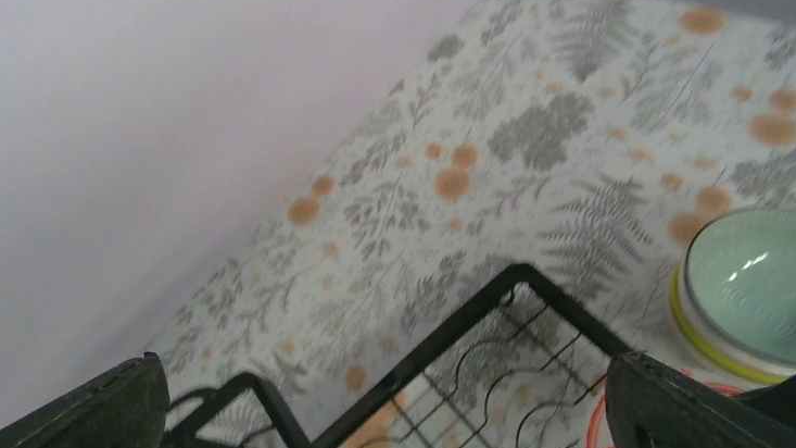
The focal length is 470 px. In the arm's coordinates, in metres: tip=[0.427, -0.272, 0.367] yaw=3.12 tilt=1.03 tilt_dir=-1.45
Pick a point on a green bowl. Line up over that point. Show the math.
Green bowl: pixel (757, 277)
Spot straight below the gripper: below the image
Offset right in the image: about 0.211 m
Offset up in the image: about 0.118 m
Image right, in the arm's axes = (cos(yaw), sin(yaw)) = (cos(3.12), sin(3.12)) = (-1.000, 0.022)
Image up, in the arm's axes = (-sin(yaw), cos(yaw)) = (-0.022, -1.000)
Move = offset right * image right + offset up * image up = 0.211 * (-1.000, 0.022) + 0.118 * (-0.022, -1.000) = (-0.214, -0.113) m
New position = tip + move = (0.427, -0.272) + (-0.214, -0.113) = (0.213, -0.385) m
Distance to move = sqrt((-0.214)^2 + (-0.113)^2) = 0.242 m
Already lined up (within 0.02 m)? 0.242 >= 0.02, so no
